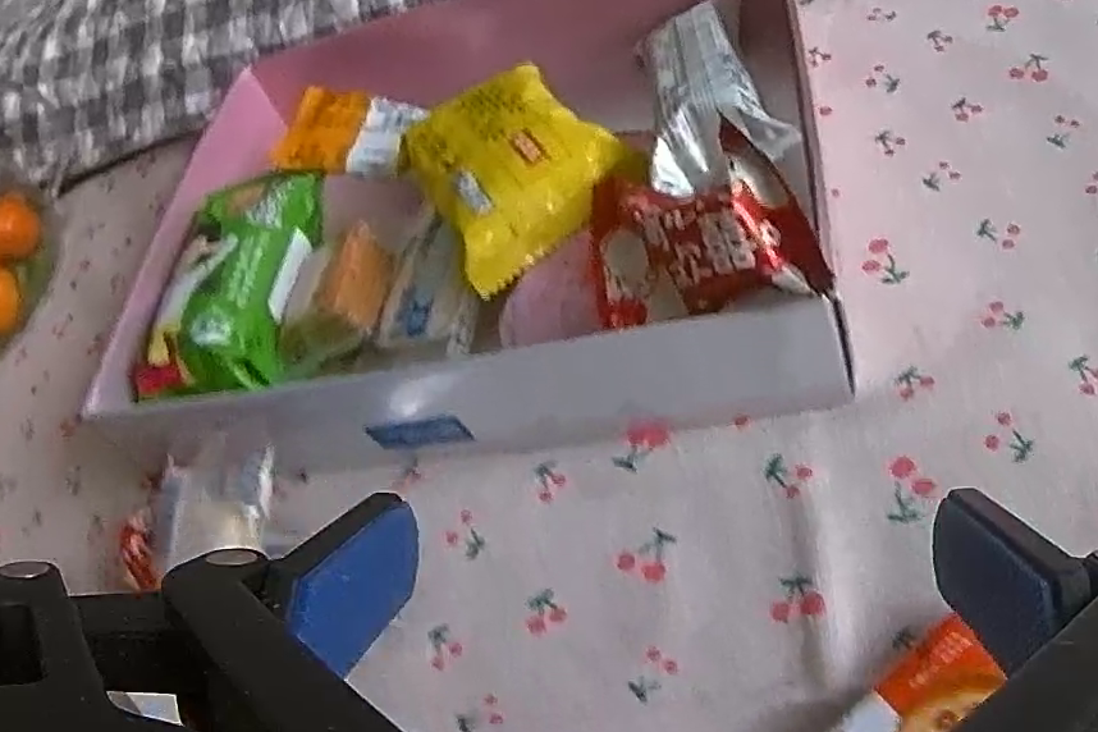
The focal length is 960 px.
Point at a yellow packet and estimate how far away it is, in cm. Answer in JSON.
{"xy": [501, 156], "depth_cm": 29.2}
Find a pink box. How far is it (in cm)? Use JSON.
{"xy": [580, 23], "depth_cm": 38.5}
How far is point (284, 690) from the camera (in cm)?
6.7
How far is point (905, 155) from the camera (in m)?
0.313
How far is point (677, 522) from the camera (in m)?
0.247
